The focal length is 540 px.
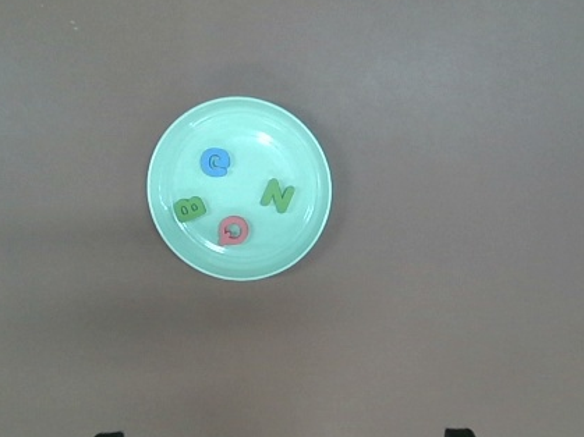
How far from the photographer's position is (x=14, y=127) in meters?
0.612

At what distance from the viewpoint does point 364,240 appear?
615 mm

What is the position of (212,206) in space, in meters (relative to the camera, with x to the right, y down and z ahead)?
(-0.088, -0.013, 0.612)

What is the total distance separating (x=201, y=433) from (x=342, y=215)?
322mm

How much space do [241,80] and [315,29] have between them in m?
0.095

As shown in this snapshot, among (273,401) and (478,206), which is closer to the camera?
(478,206)

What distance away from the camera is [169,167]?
601mm

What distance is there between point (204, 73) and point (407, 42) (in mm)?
222

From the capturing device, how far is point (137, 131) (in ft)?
1.992

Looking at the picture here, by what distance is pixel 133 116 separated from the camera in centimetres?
60.5

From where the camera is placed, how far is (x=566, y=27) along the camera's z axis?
0.572 metres

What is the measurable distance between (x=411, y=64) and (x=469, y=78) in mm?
64

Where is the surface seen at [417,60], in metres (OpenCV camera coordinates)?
(0.136, -0.171, 0.584)

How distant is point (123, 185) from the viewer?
0.617 meters

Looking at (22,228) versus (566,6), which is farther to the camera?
(22,228)

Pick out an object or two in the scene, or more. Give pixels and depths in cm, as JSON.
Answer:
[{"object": "green plate", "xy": [248, 130], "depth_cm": 59.9}]

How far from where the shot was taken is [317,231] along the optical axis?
1.940 ft
